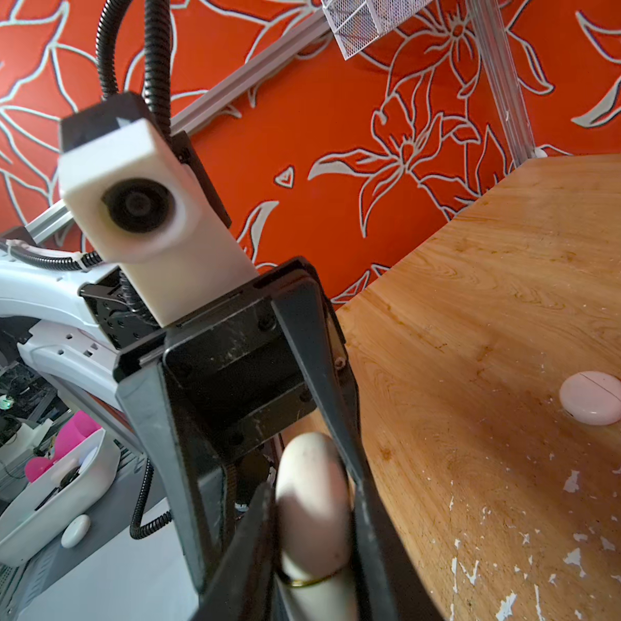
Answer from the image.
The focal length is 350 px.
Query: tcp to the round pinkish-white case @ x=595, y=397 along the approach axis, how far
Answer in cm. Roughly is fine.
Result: 18 centimeters
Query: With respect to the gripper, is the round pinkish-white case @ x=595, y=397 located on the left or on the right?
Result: Right
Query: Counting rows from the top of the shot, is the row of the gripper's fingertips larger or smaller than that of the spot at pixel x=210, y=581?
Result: Smaller
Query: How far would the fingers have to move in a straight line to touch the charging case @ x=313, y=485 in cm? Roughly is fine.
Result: 2 centimeters
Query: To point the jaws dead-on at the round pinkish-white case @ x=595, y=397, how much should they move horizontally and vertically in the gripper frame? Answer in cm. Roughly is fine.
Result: Right 24 centimeters, down 12 centimeters
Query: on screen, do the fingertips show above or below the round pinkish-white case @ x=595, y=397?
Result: Below
